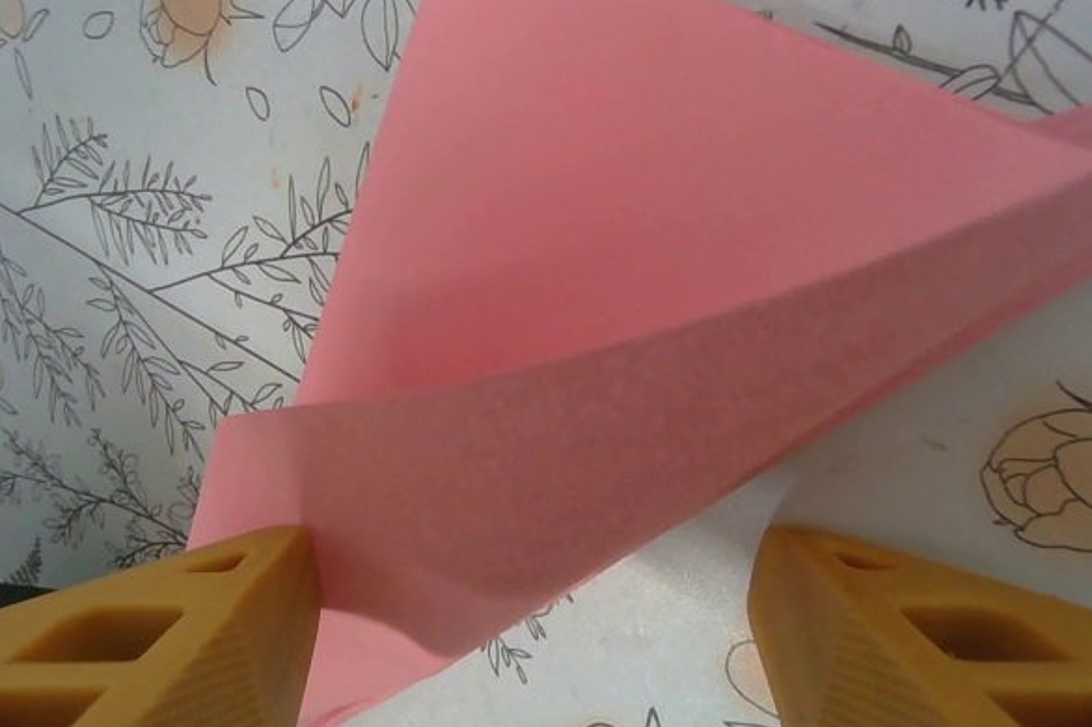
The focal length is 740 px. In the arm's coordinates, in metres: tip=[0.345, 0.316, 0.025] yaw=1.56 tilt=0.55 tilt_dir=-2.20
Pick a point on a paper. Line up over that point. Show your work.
Paper: pixel (595, 314)
Spot straight below the gripper: (550, 551)
Gap right in the picture ≈ 0.005 m
Gap up in the picture ≈ 0.032 m
Picture right, in the arm's axes = (cos(yaw), sin(yaw)) = (cos(1.56), sin(1.56)) = (0.011, 1.000)
Picture up, in the arm's axes = (-sin(yaw), cos(yaw)) = (-1.000, 0.011)
Move = gap right * picture right + gap up * picture up = 0.005 * (0.011, 1.000) + 0.032 * (-1.000, 0.011) = (-0.032, 0.005) m
New position = tip + move = (0.345, 0.316) + (-0.032, 0.005) = (0.313, 0.321) m
Length of the move = sqrt((-0.032)^2 + 0.005^2) = 0.032 m
Already lined up (within 0.02 m)? 0.032 >= 0.02, so no
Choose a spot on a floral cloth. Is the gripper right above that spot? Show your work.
Floral cloth: pixel (176, 25)
Spot straight below the gripper: (550, 551)
Gap right in the picture ≈ -0.071 m
Gap up in the picture ≈ 0.075 m
Picture right, in the arm's axes = (cos(yaw), sin(yaw)) = (cos(1.56), sin(1.56)) = (0.011, 1.000)
Picture up, in the arm's axes = (-sin(yaw), cos(yaw)) = (-1.000, 0.011)
Move = gap right * picture right + gap up * picture up = -0.071 * (0.011, 1.000) + 0.075 * (-1.000, 0.011) = (-0.076, -0.070) m
New position = tip + move = (0.345, 0.316) + (-0.076, -0.070) = (0.269, 0.246) m
Length of the move = sqrt((-0.076)^2 + (-0.070)^2) = 0.103 m
Lined up (within 0.02 m)? 0.103 >= 0.02, so no
